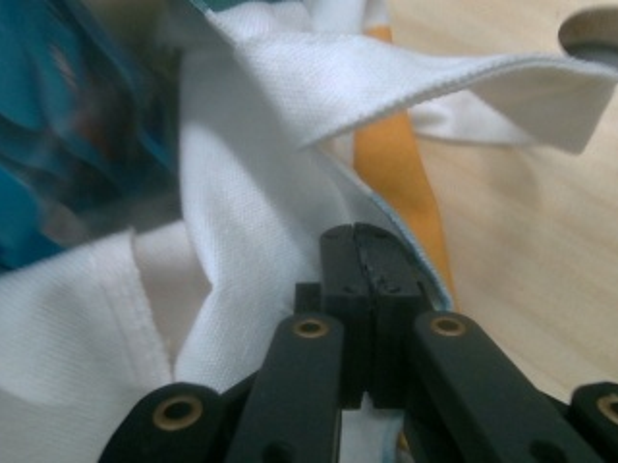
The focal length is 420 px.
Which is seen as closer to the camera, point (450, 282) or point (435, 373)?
point (435, 373)

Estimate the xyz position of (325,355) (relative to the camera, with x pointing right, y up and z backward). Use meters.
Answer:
(0.002, -0.019, -0.063)

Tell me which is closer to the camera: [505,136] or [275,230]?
[275,230]

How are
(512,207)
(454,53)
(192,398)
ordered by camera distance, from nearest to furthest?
(192,398)
(512,207)
(454,53)

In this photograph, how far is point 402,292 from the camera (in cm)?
7.5

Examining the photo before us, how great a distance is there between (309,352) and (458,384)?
0.02 metres

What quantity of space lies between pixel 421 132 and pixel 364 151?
0.04 m

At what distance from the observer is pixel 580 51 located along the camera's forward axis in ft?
0.61

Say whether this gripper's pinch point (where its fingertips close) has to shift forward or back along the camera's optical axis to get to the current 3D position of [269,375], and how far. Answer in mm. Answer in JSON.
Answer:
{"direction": "back", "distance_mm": 53}

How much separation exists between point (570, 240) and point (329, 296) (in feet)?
0.32

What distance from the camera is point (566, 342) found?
0.12m

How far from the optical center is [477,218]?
0.14m

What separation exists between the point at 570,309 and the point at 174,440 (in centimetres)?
11.6

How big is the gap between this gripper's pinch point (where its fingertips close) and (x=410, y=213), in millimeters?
22

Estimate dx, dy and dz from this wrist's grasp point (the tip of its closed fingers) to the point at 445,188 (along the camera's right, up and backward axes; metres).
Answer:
(0.037, 0.022, -0.033)

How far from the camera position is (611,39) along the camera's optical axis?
185 mm

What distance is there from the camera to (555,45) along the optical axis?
6.94 inches

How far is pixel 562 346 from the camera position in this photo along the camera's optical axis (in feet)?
0.38

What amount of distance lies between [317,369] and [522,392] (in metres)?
0.03

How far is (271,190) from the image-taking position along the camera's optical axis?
0.10m

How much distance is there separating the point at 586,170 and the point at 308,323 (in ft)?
0.41

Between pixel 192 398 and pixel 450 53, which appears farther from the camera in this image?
pixel 450 53

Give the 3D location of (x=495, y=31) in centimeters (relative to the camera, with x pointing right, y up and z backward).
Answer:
(8.3, 8.9, -18.4)

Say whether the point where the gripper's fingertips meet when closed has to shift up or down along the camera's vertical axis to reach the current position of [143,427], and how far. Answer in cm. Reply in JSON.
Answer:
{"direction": "down", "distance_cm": 1.8}

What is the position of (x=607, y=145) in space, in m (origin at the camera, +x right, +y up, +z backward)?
(0.107, 0.031, -0.148)

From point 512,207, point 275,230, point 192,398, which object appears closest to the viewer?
point 192,398

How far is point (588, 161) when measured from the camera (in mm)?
146
